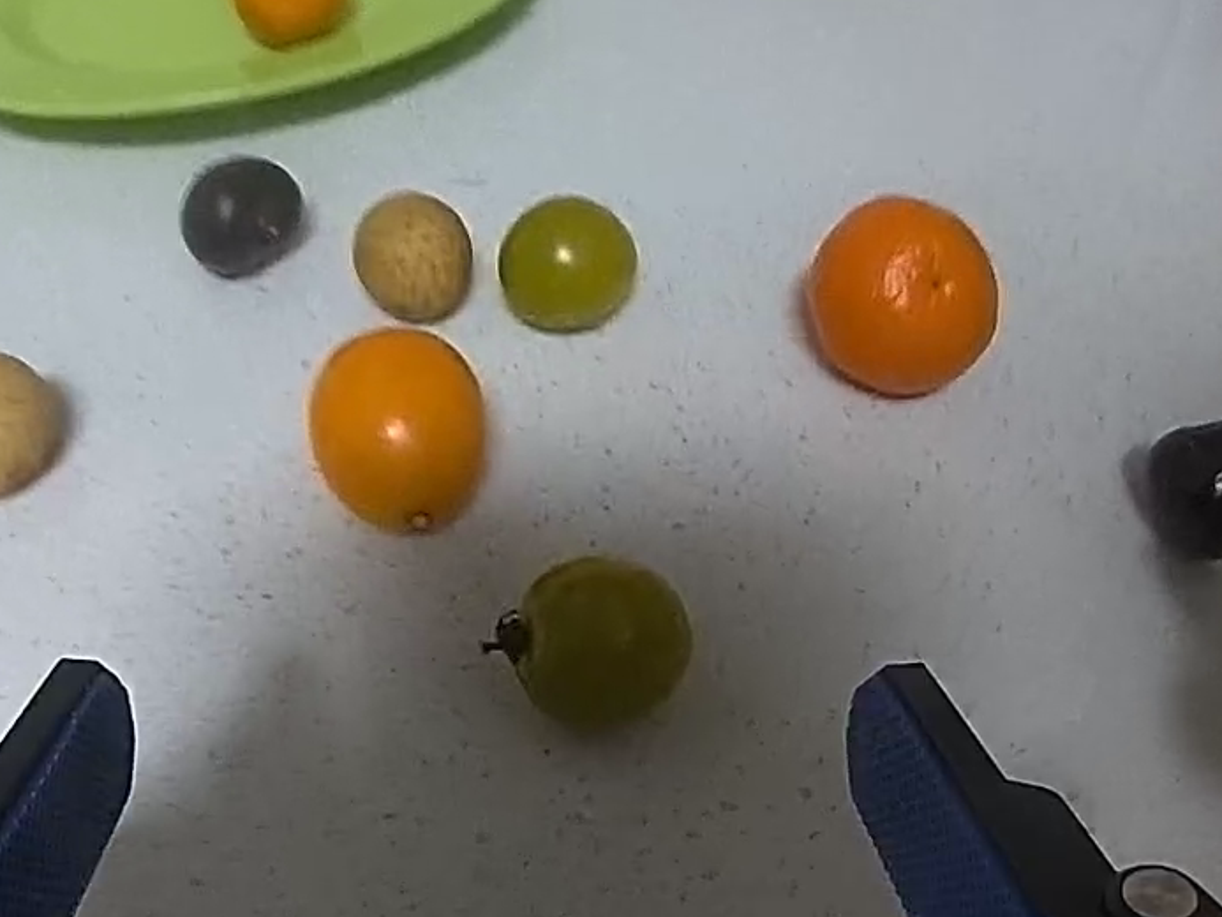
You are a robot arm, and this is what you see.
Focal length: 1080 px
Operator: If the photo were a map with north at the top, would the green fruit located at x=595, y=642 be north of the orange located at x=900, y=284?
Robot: no
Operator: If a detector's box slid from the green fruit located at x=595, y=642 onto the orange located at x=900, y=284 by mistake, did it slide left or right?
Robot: right
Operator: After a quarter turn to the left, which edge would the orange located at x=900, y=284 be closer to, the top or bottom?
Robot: top
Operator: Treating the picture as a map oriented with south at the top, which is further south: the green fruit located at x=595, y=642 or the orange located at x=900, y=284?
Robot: the orange
